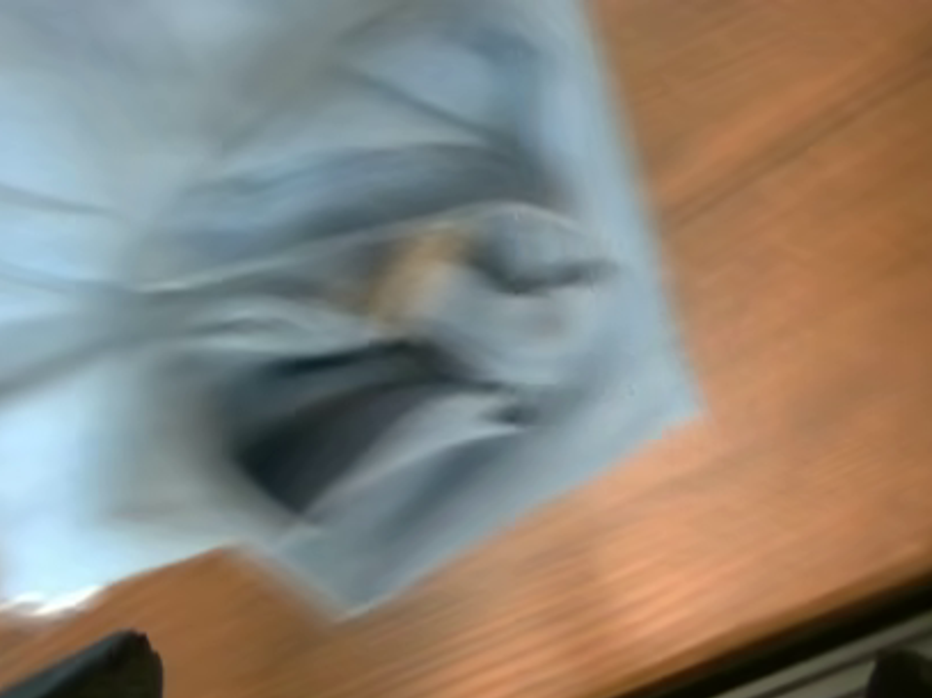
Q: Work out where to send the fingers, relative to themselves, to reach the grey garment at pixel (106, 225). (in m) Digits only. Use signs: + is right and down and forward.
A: -0.114, -0.029, +0.136
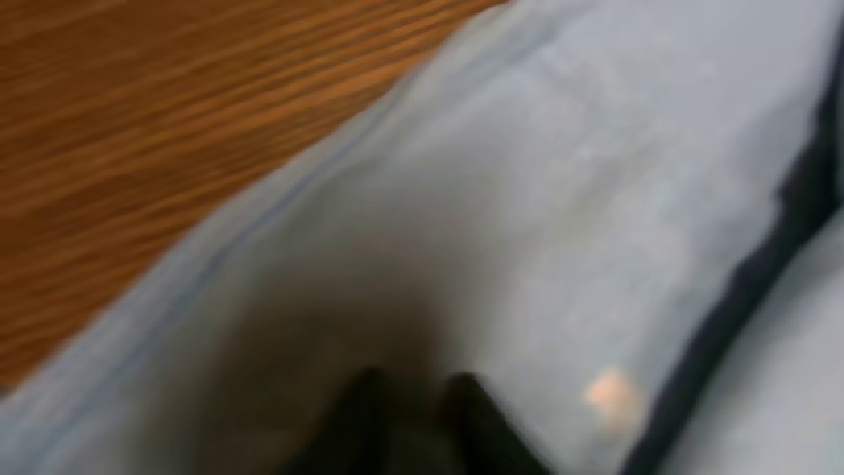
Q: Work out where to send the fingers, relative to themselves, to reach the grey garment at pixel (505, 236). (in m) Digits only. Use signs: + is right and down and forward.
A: +0.021, -0.027, +0.023
